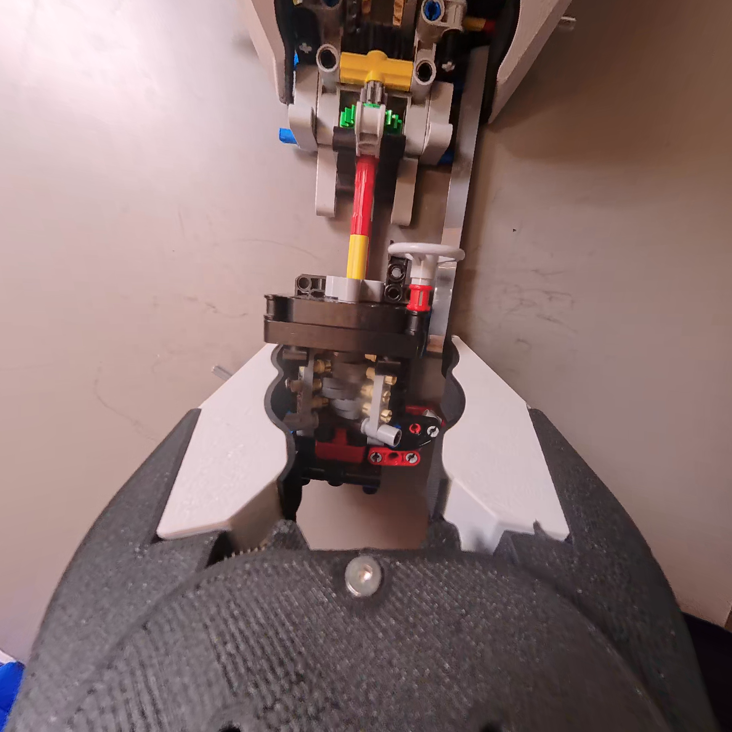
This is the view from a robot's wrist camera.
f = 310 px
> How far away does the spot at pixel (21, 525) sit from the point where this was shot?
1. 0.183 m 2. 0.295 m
1.
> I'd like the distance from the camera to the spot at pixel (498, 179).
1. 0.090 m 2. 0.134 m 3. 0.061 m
2.
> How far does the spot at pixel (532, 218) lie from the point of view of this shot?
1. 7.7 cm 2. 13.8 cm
2.
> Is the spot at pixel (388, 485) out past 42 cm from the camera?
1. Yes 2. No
2.
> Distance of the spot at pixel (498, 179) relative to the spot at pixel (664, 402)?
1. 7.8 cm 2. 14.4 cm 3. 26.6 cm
2.
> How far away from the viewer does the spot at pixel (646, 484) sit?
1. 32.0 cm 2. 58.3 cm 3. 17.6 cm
3.
